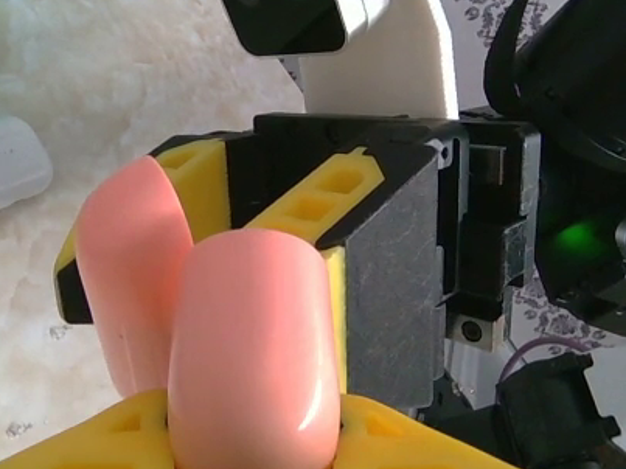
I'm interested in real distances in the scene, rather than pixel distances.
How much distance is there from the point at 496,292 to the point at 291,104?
497mm

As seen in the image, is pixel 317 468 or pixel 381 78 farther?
pixel 381 78

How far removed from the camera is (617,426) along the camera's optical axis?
42.4cm

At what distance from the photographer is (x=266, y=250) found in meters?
0.07

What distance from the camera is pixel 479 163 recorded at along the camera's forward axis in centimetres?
15.8

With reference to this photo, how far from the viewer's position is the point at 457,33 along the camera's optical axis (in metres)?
0.67

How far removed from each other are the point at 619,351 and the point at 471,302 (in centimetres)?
33.4

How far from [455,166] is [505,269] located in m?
0.03

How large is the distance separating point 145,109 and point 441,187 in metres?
0.32

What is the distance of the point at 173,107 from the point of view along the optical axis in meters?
0.45

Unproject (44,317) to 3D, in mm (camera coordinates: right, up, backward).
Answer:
(-132, -41, -289)

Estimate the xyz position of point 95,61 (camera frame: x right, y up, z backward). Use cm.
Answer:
(-15.0, 12.0, -40.5)

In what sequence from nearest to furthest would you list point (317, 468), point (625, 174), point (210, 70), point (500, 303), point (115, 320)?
point (317, 468)
point (115, 320)
point (500, 303)
point (625, 174)
point (210, 70)

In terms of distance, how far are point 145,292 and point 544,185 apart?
177 millimetres

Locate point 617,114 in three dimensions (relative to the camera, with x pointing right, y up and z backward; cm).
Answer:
(9.4, 3.8, -19.8)

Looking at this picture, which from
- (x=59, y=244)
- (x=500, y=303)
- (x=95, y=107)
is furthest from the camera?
(x=95, y=107)

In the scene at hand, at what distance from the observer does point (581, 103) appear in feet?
0.66

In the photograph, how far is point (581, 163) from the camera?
0.791 feet

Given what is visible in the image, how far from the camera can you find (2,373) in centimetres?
26.0

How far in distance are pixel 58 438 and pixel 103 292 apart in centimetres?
2.6

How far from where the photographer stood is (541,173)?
0.736ft

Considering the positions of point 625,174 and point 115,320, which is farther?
point 625,174

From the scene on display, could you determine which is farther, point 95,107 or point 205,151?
point 95,107
